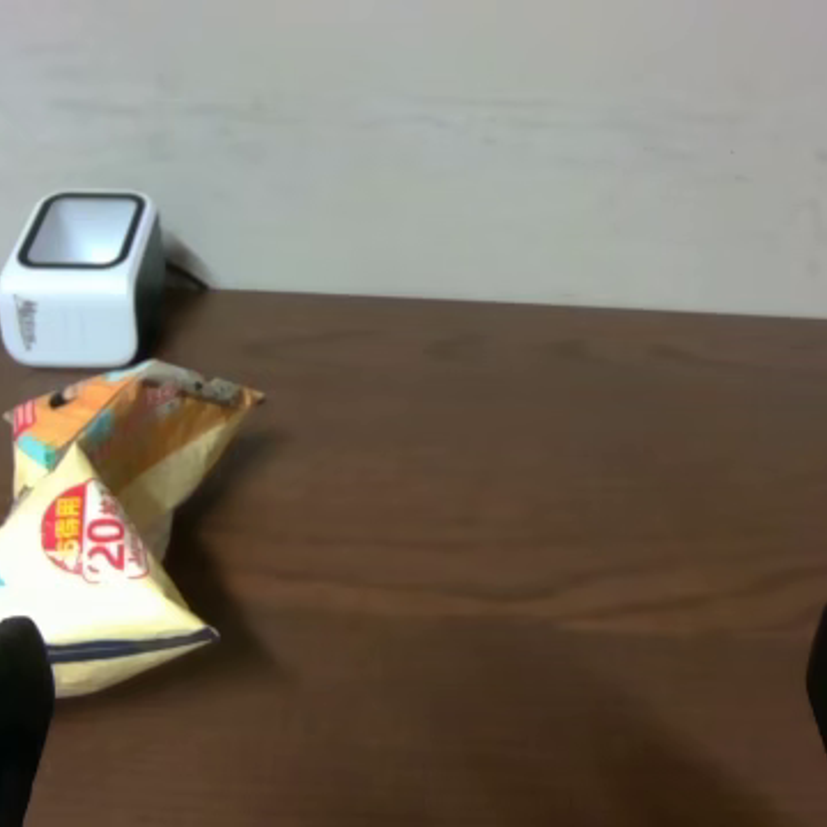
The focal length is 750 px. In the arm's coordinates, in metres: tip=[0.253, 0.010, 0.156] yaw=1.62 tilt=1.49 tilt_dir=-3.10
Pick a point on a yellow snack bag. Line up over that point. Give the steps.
Yellow snack bag: at (63, 570)
Where the gripper would land: below the image
Gap right in the image ≈ -0.107 m
Gap up in the image ≈ 0.108 m
Image right, in the arm's axes = (cos(yaw), sin(yaw)) = (cos(1.62), sin(1.62)) = (-0.049, 0.999)
Image up, in the arm's axes = (-sin(yaw), cos(yaw)) = (-0.999, -0.049)
Move = gap right × image right + gap up × image up = -0.107 × (-0.049, 0.999) + 0.108 × (-0.999, -0.049) = (-0.103, -0.112) m
Target = tip + move = (0.253, 0.010) + (-0.103, -0.112) = (0.150, -0.102) m
Distance to move = √((-0.103)² + (-0.112)²) = 0.152 m
Already lined up (within 0.02 m)? 0.152 ≥ 0.02, so no
